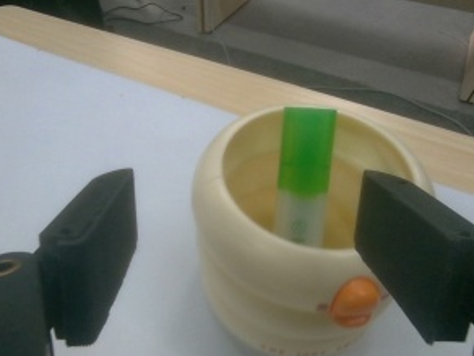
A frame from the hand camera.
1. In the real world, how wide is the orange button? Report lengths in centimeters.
approx. 1.5 cm
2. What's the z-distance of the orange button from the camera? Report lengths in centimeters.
approx. 11.8 cm
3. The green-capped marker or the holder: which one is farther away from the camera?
the green-capped marker
